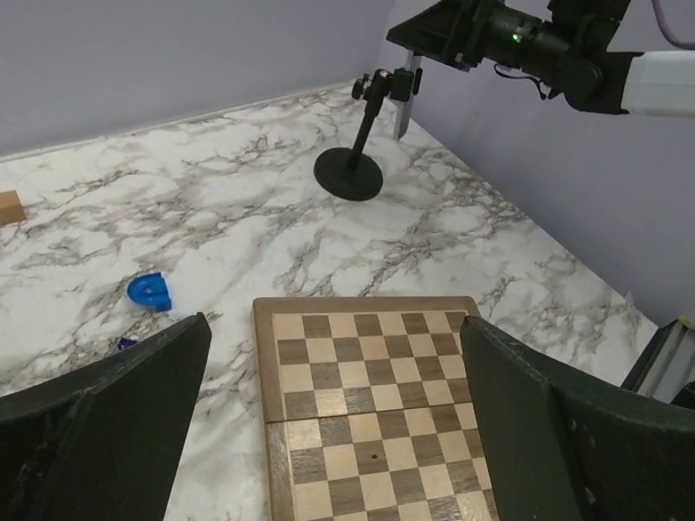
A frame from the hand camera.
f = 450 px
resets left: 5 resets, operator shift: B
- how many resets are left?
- There are 5 resets left.
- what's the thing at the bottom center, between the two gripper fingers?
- It's a wooden chessboard with brown and cream squares.
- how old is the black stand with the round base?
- I can't tell its age from the photo.
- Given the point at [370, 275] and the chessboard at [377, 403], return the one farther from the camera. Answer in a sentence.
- The point at [370, 275] is further.
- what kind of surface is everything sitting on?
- White marble-patterned tabletop
